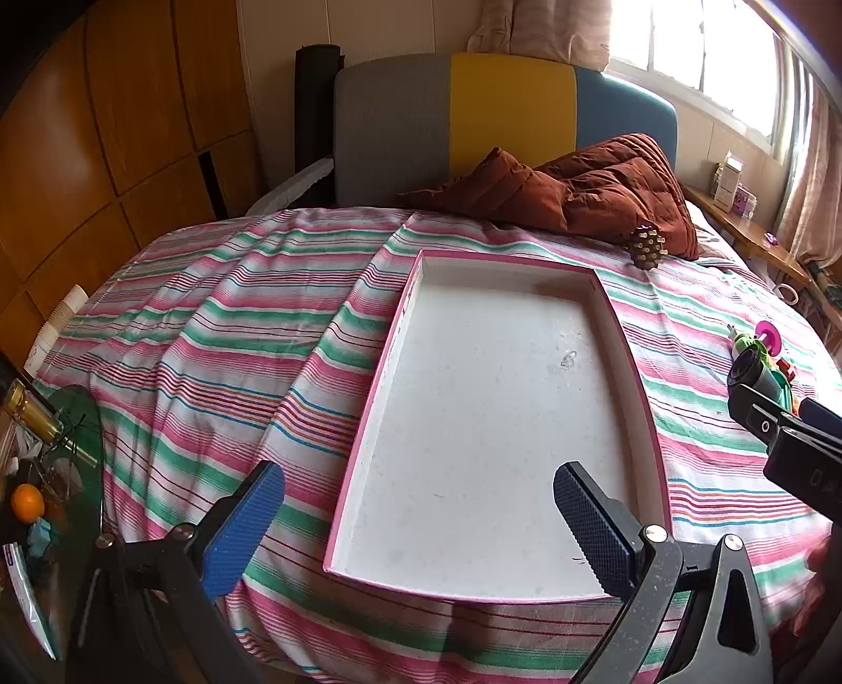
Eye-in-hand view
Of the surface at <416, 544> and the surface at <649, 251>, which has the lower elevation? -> The surface at <416, 544>
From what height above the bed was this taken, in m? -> About 0.192 meters
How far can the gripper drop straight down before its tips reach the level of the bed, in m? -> About 0.071 meters
